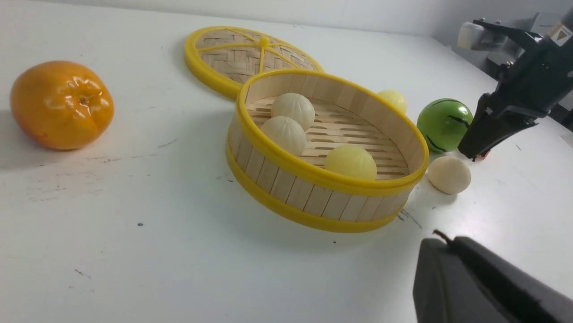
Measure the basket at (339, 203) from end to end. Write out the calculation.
Physical size ≈ 19.2 cm
Endpoints: (233, 117), (413, 186)
Apparent size = √((413 - 233)² + (186 - 117)²) = 193 px
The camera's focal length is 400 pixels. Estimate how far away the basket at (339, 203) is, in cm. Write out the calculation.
Distance from the camera = focal length × physical size / apparent size = 400 × 19.2 / 193 = 39.8 cm
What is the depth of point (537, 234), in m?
0.504
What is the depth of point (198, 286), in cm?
31.3
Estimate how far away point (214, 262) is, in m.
0.333
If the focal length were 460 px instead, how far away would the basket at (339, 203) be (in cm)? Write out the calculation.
Distance from the camera = focal length × physical size / apparent size = 460 × 19.2 / 193 = 45.8 cm
